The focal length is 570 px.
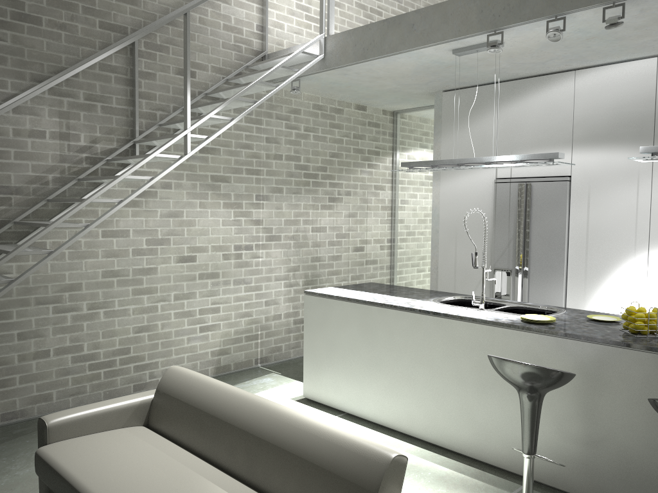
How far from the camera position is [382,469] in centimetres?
227

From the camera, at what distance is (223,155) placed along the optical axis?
567 cm

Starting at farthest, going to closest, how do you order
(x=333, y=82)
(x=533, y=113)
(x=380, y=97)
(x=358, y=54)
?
(x=380, y=97) → (x=333, y=82) → (x=533, y=113) → (x=358, y=54)

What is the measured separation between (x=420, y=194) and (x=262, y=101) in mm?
3002

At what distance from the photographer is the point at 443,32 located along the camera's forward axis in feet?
14.4

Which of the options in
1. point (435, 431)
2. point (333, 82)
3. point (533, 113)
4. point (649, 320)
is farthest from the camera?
point (333, 82)

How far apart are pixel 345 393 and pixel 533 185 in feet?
8.71

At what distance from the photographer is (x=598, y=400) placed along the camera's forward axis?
10.7 ft

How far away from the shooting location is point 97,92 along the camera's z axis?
477cm

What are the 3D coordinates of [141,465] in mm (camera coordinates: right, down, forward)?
(-931, 1087, 2831)

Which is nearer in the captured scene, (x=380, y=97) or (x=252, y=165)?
(x=252, y=165)

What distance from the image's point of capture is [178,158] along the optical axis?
4.41m

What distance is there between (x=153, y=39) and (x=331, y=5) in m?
1.64

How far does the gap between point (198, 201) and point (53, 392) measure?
82.0 inches

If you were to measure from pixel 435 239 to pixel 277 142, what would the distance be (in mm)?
2025

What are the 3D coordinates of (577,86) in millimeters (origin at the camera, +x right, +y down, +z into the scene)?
(2243, -1442, 5147)

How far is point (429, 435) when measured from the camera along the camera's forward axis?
13.5 ft

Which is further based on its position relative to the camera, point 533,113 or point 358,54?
point 533,113

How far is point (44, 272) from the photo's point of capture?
455 centimetres

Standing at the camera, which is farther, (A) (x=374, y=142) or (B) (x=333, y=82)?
(A) (x=374, y=142)

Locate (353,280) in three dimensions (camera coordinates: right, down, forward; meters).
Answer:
(0.30, 0.42, 7.10)

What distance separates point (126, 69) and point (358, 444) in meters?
3.93

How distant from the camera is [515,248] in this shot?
559 centimetres
